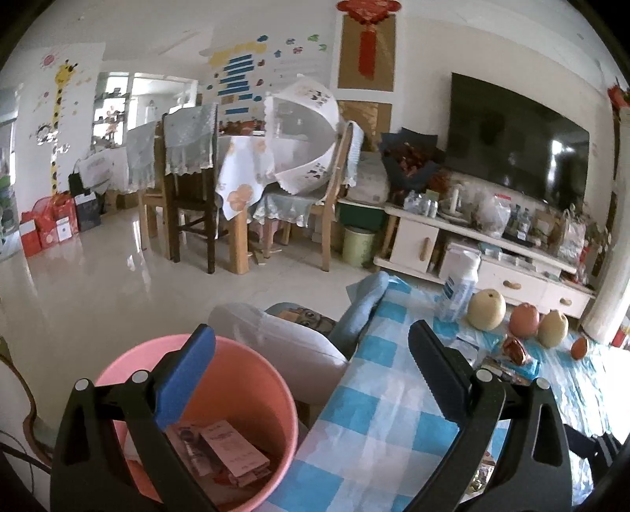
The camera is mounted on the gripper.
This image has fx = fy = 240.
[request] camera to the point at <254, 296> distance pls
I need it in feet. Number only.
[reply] 3.9
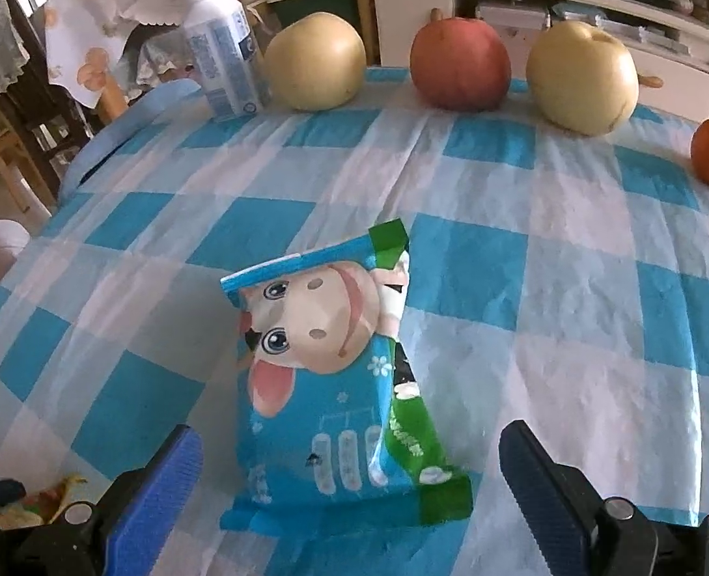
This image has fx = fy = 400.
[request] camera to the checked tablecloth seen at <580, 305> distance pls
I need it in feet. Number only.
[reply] 0.5
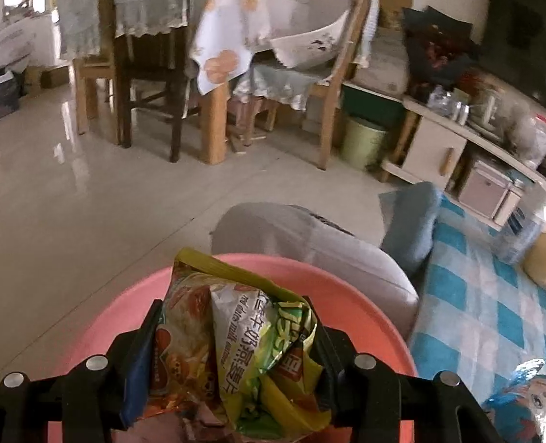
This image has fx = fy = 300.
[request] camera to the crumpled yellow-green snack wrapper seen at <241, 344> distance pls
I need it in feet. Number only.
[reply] 0.3
